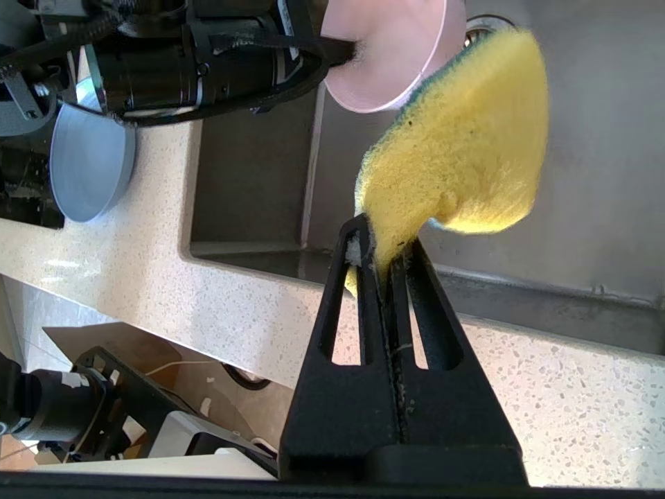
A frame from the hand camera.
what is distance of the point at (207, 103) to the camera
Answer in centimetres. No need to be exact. 31 centimetres
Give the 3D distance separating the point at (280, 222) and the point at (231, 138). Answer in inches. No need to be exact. 6 inches
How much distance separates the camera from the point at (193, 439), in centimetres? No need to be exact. 51 centimetres
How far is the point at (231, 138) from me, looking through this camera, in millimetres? 580 millimetres
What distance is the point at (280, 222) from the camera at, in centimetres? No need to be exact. 67 centimetres
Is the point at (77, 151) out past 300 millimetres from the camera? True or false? true
